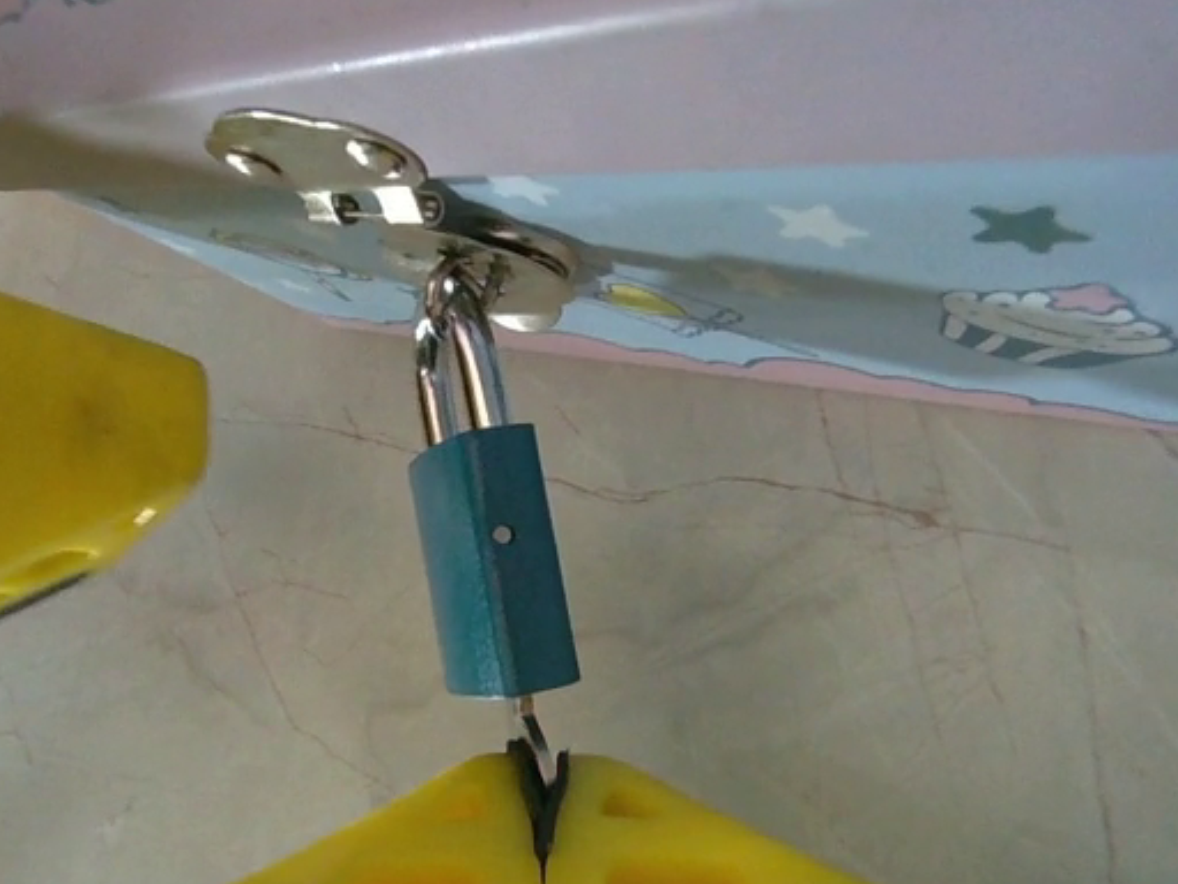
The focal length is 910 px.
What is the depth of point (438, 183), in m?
0.071
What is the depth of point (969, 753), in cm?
9.3
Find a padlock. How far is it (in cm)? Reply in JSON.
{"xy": [495, 576], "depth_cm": 8.0}
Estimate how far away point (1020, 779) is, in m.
0.090
